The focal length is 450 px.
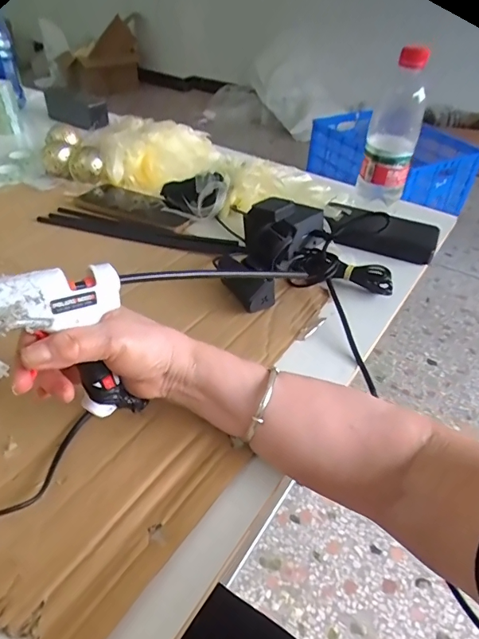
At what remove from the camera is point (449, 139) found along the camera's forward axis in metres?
2.259

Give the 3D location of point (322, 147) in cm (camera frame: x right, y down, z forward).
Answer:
(46.1, -95.5, 248.0)

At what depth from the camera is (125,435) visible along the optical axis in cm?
34.5

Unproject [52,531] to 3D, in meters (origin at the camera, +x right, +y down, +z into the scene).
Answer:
(-0.126, 0.142, 0.300)

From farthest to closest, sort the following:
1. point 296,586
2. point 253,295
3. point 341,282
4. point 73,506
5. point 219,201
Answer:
point 296,586 → point 219,201 → point 341,282 → point 253,295 → point 73,506

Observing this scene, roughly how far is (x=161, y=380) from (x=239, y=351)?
0.125 metres

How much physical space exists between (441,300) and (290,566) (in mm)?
1241

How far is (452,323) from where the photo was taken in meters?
1.711

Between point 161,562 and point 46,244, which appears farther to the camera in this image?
point 46,244

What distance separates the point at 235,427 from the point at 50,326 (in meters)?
0.149

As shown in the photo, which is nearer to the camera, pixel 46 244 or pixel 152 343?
pixel 152 343

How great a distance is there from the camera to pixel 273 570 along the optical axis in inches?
40.07

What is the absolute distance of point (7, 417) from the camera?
0.360 m

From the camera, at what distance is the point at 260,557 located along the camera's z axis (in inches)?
41.15

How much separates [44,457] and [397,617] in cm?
93.8

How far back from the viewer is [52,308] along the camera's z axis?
0.281 metres

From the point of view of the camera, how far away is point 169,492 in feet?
1.052

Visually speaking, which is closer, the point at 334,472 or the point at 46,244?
the point at 334,472

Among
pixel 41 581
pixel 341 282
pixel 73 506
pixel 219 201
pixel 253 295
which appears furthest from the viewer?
pixel 219 201

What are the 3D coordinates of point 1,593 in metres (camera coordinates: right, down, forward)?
(-0.144, 0.165, 0.269)

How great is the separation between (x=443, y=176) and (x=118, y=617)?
7.287 ft

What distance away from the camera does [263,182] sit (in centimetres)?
69.9

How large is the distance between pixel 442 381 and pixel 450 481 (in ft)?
4.300
